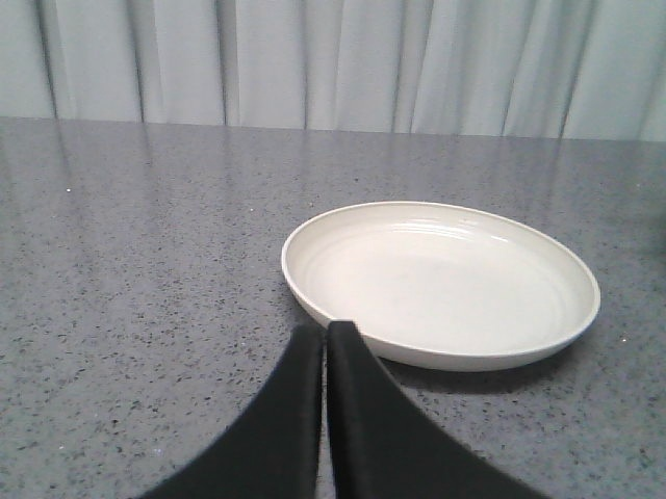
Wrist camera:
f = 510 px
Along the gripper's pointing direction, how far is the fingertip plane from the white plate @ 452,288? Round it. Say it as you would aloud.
twenty centimetres

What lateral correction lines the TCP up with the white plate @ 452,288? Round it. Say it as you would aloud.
nine centimetres to the right

